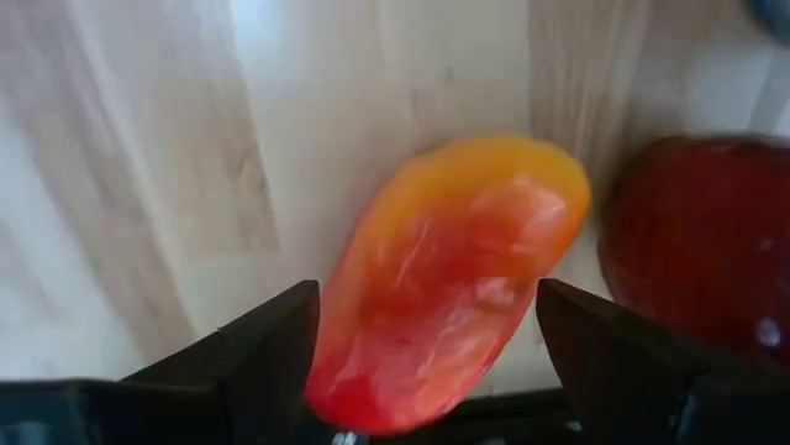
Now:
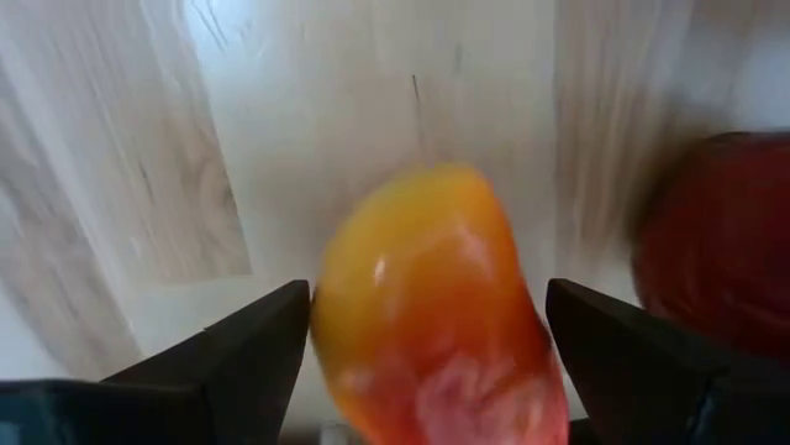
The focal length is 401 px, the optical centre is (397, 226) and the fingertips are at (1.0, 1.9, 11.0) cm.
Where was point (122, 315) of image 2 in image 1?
[175, 282]
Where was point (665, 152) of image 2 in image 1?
[625, 152]
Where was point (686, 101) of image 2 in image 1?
[643, 108]
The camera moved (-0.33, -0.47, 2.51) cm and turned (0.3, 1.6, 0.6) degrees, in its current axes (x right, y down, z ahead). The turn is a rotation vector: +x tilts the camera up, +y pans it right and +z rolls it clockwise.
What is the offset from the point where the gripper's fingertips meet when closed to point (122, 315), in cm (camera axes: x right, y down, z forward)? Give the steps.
Same point in image 1: (175, 282)
Lens distortion: small
With the camera's turn undone = (175, 282) rotated by (-0.3, -1.6, -0.6) degrees = (161, 287)
Parallax in x = 161 - 122 = 39 px
Pixels from centre = 161 - 397 = -236 px
Depth = (focal length × move right - pixels from centre × move ahead) / parallax = (401 × (-0.33) - (-236) × 2.51) / 39 = (-132.33 - (-592.36)) / 39 = 460.03 / 39 = 11.8 cm
Right of the camera = (x - centre x) × depth / focal length = (122 - 397) × 11.8 / 401 = -8.1 cm
Down from the camera = (y - centre y) × depth / focal length = (315 - 226) × 11.8 / 401 = 2.6 cm
From the fingertips = (right, down, depth) - fingertips = (-8.1, 2.6, 11.8) - (1.0, 1.9, 11.0) = (-9.1, 0.7, 0.8) cm
Between the fingers? no
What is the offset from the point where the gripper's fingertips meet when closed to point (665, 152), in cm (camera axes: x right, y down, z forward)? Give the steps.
Same point in image 1: (625, 152)
Lens distortion: small
With the camera's turn undone = (625, 152) rotated by (-0.3, -1.6, -0.6) degrees = (609, 153)
Parallax in x = 609 - 665 = -56 px
Pixels from centre = 609 - 397 = 212 px
Depth = (focal length × move right - pixels from centre × move ahead) / parallax = (401 × (-0.33) - 212 × 2.51) / (-56) = (-132.33 - 532.12) / (-56) = -664.45 / (-56) = 11.9 cm
Right of the camera = (x - centre x) × depth / focal length = (665 - 397) × 11.9 / 401 = 8.0 cm
Down from the camera = (y - centre y) × depth / focal length = (152 - 226) × 11.9 / 401 = -2.2 cm
From the fingertips = (right, down, depth) - fingertips = (8.0, -2.2, 11.9) - (1.0, 1.9, 11.0) = (7.0, -4.1, 0.9) cm
Between the fingers? no
